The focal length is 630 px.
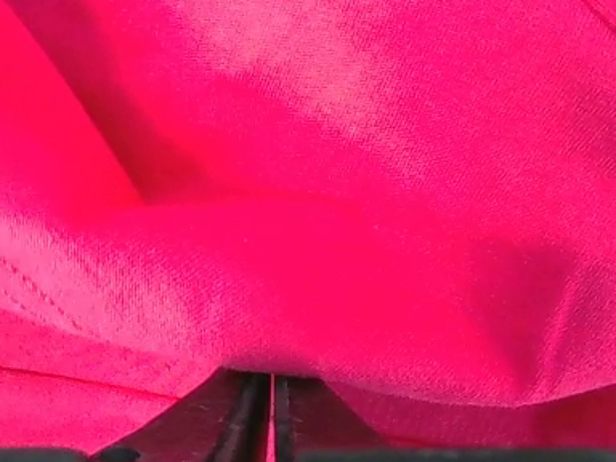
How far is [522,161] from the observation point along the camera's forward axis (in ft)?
0.381

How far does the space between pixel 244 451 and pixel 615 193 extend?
0.260 ft

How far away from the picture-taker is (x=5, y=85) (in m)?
0.116

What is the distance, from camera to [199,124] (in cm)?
13.0

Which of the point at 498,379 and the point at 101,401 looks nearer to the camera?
the point at 498,379

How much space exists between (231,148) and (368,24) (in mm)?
36

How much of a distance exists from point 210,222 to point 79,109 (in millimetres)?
37

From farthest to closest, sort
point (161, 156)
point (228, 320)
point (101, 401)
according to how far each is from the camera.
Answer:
point (101, 401) > point (161, 156) > point (228, 320)

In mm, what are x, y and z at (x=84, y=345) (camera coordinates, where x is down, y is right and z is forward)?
(29, -57, 158)

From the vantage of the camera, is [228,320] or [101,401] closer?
[228,320]

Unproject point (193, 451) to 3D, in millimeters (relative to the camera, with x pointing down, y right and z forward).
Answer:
(27, -14, 77)

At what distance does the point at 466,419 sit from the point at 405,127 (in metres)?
0.071

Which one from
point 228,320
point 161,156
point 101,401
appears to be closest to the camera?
point 228,320

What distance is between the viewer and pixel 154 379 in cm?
15.9

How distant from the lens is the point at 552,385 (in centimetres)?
11.3

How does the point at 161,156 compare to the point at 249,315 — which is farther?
the point at 161,156

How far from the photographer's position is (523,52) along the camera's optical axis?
11.0 centimetres

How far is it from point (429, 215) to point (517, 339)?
2.8 cm

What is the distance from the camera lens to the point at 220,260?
0.367 feet

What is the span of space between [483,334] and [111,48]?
0.093 metres

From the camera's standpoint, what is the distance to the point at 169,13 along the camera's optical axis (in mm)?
125

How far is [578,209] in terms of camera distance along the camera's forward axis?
4.57 inches

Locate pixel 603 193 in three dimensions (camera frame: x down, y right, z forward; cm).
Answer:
(-0.7, 5.3, 11.5)
